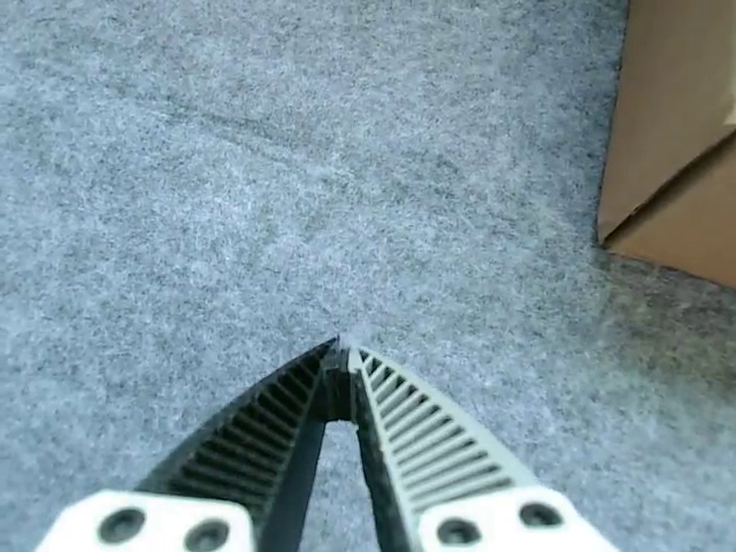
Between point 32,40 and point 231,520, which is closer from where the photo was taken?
point 231,520

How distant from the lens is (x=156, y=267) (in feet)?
0.517

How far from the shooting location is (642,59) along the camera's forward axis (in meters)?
0.169

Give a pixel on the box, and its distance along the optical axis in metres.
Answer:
(680,150), 0.125 metres

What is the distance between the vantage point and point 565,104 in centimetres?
18.4

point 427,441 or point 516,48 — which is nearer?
point 427,441

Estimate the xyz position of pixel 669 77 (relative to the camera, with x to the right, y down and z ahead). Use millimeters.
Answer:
(83, -54, 143)

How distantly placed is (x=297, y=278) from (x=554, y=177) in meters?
0.092

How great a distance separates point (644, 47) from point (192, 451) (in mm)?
178

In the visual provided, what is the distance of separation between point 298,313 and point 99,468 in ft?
0.217

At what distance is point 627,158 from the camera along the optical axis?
0.157 m

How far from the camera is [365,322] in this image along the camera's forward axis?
15.3 cm

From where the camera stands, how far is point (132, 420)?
14.2cm

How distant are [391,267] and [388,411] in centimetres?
6.5

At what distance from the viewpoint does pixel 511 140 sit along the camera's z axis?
0.582ft

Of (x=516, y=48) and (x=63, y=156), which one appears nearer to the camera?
(x=63, y=156)

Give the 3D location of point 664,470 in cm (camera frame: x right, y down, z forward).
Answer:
(8.1, 5.4, 14.3)

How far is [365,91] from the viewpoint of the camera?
18.2cm
